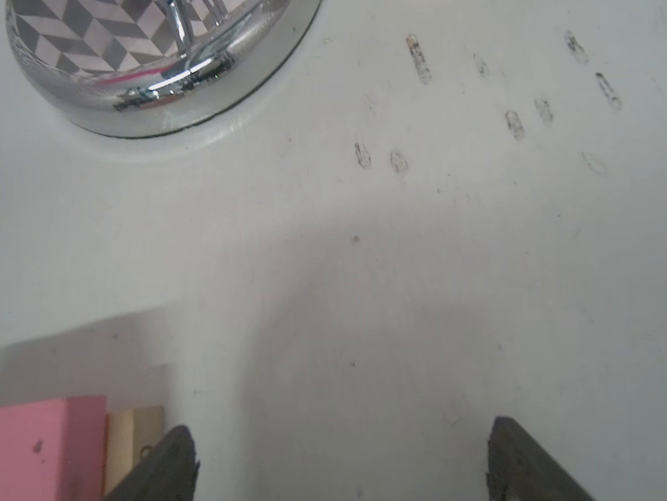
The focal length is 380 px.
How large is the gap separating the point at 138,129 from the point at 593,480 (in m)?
0.180

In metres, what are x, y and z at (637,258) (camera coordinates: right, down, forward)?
(0.085, 0.002, 0.105)

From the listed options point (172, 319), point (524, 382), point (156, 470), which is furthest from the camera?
point (172, 319)

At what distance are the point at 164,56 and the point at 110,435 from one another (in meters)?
0.125

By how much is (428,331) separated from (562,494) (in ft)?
0.158

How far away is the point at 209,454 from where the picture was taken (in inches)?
4.45

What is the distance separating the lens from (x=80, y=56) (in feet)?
0.491

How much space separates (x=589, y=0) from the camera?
0.428ft

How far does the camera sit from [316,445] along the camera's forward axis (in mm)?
108

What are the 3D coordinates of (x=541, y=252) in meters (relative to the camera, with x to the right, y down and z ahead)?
(0.061, 0.000, 0.110)

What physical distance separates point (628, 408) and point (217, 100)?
0.517ft

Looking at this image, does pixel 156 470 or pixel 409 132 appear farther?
pixel 409 132

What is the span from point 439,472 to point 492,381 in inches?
1.04

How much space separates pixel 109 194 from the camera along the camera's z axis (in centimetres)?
15.0

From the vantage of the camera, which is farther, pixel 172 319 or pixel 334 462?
pixel 172 319

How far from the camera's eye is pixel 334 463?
0.106 metres

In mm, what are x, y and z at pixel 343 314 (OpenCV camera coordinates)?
(4, 19, 117)

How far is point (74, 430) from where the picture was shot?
3.84 inches

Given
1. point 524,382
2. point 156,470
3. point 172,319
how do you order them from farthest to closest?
point 172,319 → point 524,382 → point 156,470

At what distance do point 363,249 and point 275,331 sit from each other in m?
0.037

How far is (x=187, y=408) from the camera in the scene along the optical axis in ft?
0.388

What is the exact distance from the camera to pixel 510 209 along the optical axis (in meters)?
0.116

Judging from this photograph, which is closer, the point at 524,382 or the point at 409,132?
the point at 524,382
